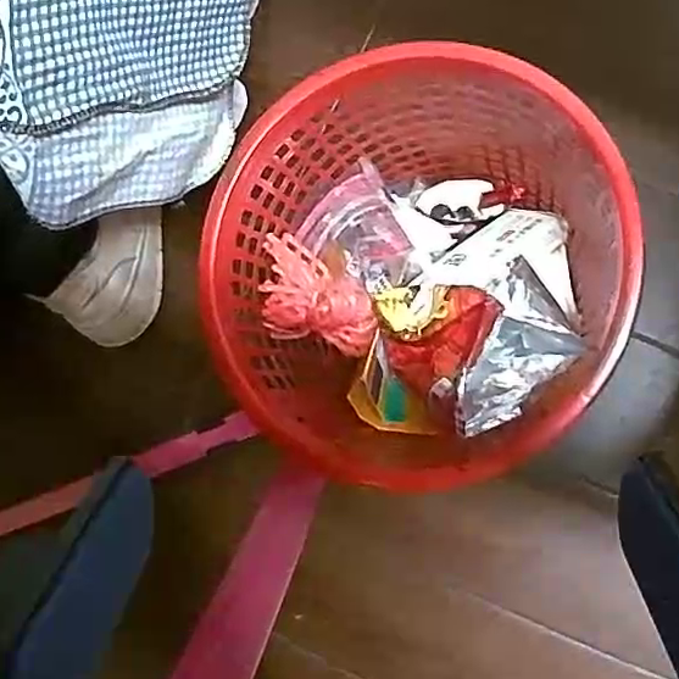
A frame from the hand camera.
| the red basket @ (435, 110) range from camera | 39.8 cm |
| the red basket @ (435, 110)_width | 20.4 cm |
